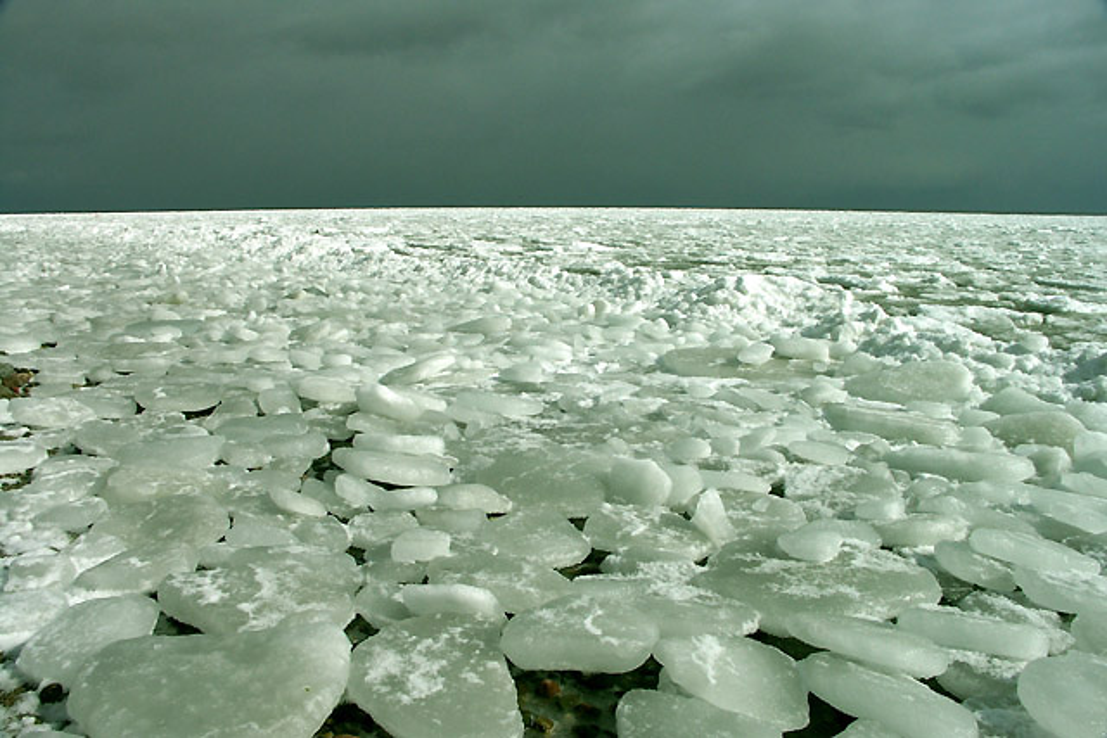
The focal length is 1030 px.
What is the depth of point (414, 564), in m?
3.46
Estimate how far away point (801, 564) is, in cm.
346.8
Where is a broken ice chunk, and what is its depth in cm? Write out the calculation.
Position in the image: (820, 585)
Edges: (692, 581), (940, 588)
Size in pixels = √((940 - 692)² + (588 - 581)²) = 248 px
Real size ≈ 80.0 cm
Distance from the camera = focal length × real size / size in pixels = 1030 × 80.0 / 248 = 332.3 cm
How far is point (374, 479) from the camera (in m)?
4.18
